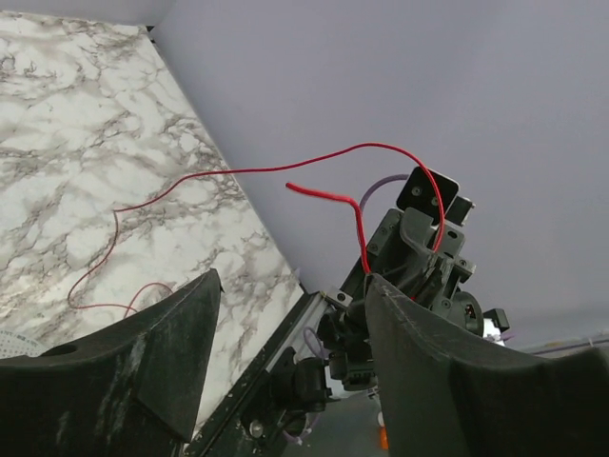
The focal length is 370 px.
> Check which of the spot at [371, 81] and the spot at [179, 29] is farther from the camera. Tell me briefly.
It's the spot at [179, 29].
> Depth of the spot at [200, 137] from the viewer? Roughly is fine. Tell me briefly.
The camera is 83 cm from the spot at [200, 137].
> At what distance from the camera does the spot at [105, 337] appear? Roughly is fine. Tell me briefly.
The spot at [105, 337] sits about 8 cm away.
